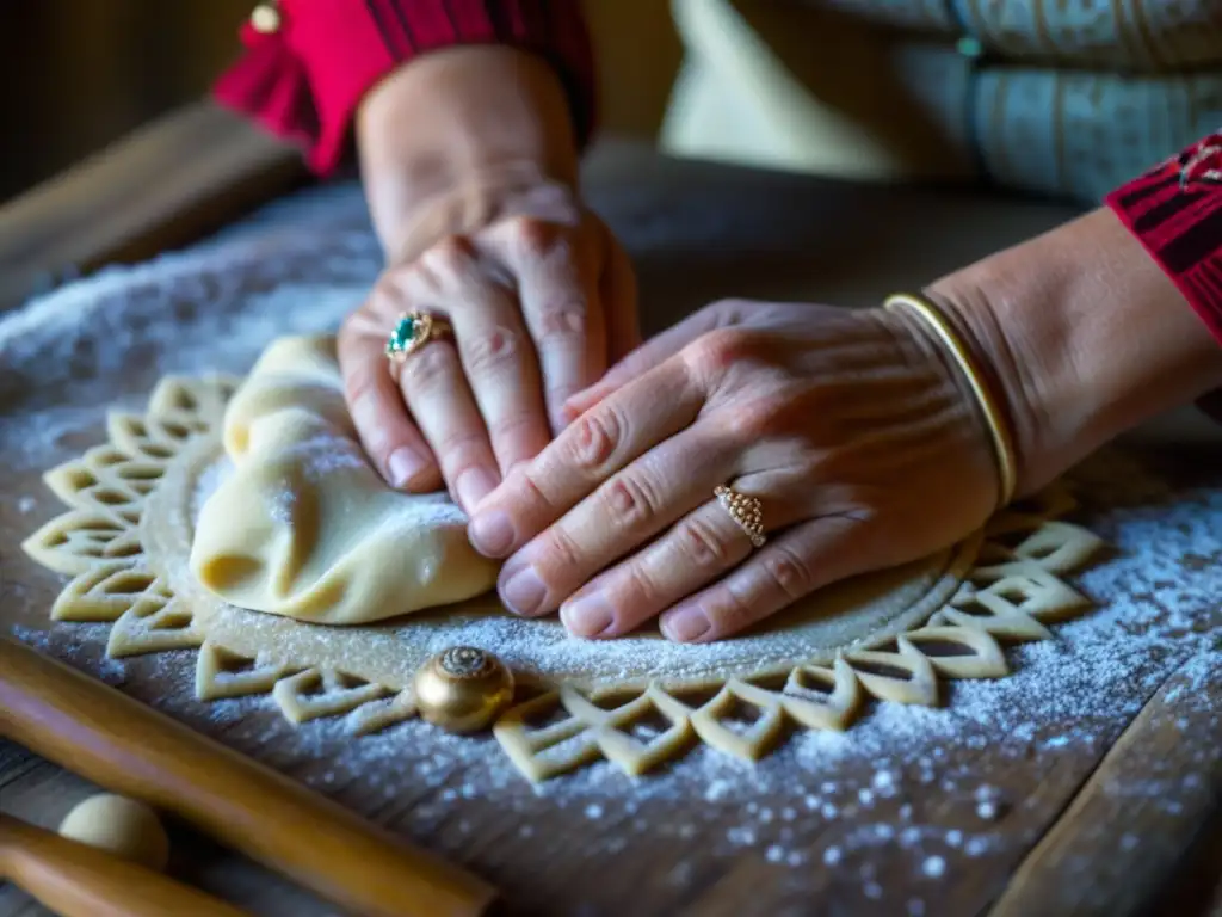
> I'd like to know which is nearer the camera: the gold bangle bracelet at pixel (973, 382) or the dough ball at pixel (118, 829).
That's the dough ball.
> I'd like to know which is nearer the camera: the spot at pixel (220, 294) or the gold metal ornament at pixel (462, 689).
That's the gold metal ornament at pixel (462, 689).
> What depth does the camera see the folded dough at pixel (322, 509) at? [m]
Around 0.627m.
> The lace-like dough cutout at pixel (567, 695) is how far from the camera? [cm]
About 58.4cm.
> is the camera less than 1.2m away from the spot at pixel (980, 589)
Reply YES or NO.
YES
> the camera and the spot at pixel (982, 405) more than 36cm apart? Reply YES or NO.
YES
